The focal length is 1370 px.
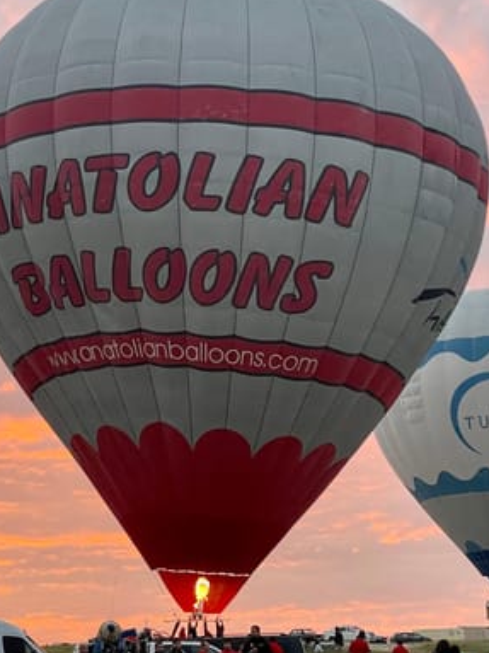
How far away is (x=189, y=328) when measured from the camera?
104 ft

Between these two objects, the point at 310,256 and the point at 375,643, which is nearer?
the point at 310,256

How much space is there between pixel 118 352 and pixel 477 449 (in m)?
36.1

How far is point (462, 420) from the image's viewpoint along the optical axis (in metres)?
64.9

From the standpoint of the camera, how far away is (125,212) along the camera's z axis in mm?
31583

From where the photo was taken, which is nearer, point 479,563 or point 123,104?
point 123,104

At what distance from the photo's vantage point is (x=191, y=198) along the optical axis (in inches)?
1237

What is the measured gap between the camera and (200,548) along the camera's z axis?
33.7 metres

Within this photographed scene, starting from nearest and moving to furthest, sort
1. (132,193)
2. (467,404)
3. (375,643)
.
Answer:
(132,193) < (467,404) < (375,643)

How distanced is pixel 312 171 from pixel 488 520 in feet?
125

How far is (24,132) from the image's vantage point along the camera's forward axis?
33148 millimetres

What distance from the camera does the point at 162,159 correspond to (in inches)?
1239

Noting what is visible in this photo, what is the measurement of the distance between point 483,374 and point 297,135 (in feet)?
115

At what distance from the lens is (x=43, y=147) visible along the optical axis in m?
32.6

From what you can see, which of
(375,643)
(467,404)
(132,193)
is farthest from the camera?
(375,643)

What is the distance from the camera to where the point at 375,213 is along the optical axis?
32727 mm

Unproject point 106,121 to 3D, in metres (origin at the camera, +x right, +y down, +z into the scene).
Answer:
(-3.23, -4.78, 31.96)

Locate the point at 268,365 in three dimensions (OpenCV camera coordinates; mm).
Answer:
(558, 920, 32108)

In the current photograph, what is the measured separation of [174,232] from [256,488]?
262 inches

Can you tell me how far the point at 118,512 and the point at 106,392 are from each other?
3.42 metres

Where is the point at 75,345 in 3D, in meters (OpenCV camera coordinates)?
(-4.07, 0.45, 32.85)

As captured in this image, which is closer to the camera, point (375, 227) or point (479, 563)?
point (375, 227)

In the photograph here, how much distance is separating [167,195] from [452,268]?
8.46 meters
